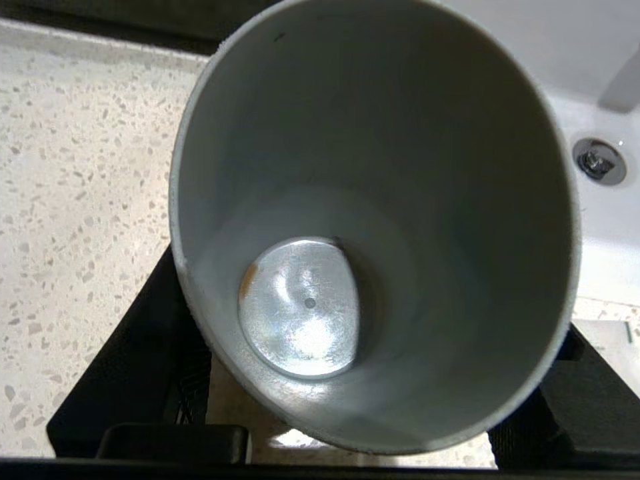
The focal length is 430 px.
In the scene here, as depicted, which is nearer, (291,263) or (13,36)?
(291,263)

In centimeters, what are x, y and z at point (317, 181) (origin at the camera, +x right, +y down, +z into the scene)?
(-0.1, -1.9, 14.4)

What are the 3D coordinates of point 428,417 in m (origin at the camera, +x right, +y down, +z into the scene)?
(0.020, 0.033, 0.082)

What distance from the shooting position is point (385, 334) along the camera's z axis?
0.147m

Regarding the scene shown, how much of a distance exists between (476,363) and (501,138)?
49mm

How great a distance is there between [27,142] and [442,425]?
22.0 cm

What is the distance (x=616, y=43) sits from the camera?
41.7cm

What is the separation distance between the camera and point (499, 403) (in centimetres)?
7.4

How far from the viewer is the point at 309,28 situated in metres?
0.091

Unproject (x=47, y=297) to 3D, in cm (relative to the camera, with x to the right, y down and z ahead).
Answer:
(-11.4, 2.4, 17.4)

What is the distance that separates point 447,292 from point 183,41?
203 mm

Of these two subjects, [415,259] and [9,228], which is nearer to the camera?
[415,259]

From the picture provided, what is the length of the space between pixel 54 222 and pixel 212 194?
13.2 cm

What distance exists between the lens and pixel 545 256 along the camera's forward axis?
0.290 ft

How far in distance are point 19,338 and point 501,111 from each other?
0.187m

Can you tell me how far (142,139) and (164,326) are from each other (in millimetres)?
154

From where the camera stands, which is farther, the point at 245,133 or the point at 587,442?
the point at 245,133

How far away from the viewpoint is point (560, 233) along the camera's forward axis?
0.085m

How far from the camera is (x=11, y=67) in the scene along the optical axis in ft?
0.710

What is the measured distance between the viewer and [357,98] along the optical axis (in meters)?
0.113

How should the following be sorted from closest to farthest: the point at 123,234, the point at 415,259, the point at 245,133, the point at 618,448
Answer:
1. the point at 618,448
2. the point at 245,133
3. the point at 415,259
4. the point at 123,234

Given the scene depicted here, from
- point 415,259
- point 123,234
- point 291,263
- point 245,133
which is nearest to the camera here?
point 245,133

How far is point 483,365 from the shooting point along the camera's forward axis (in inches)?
3.57
